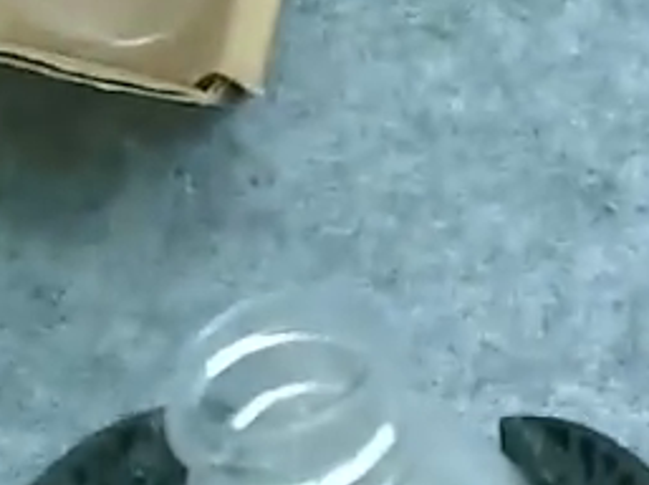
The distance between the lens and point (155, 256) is 20 centimetres.
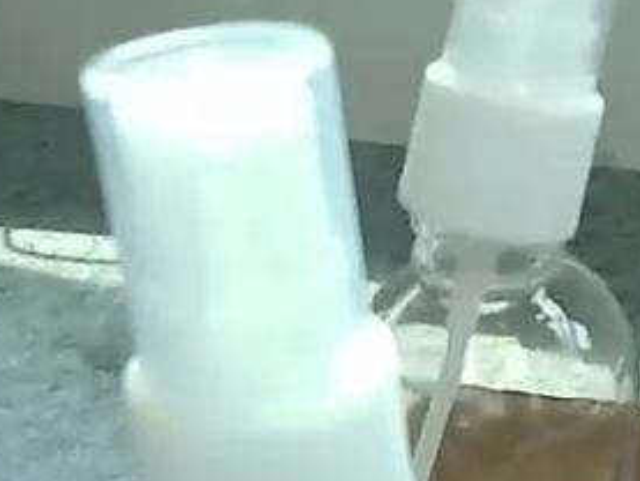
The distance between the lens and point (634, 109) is 38 centimetres.
